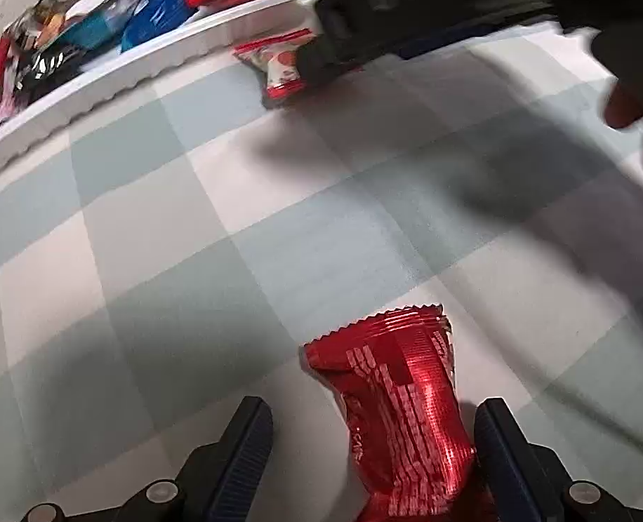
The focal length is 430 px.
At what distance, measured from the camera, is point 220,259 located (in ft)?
0.535

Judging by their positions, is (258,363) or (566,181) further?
(566,181)

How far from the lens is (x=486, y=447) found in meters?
0.098

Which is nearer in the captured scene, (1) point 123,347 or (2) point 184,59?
(1) point 123,347

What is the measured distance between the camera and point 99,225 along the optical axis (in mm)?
170

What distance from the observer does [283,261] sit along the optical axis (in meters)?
0.162

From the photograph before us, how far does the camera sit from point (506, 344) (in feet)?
0.480

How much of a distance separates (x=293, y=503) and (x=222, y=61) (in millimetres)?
208

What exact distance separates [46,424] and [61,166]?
121mm

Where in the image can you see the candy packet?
(281,66)

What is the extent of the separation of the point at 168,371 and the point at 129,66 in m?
0.147

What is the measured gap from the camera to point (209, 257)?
163mm

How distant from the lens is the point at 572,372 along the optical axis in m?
0.141

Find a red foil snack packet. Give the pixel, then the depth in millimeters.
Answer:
(407, 445), 109 millimeters

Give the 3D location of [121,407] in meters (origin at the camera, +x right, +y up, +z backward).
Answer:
(-0.074, -0.051, -0.139)

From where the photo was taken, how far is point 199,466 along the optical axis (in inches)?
3.36

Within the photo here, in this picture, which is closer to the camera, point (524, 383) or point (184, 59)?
point (524, 383)

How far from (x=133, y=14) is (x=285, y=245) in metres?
0.203

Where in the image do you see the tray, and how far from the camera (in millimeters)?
(105,94), 195 millimeters

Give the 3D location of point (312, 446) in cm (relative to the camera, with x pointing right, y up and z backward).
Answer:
(-0.4, -5.9, -13.0)
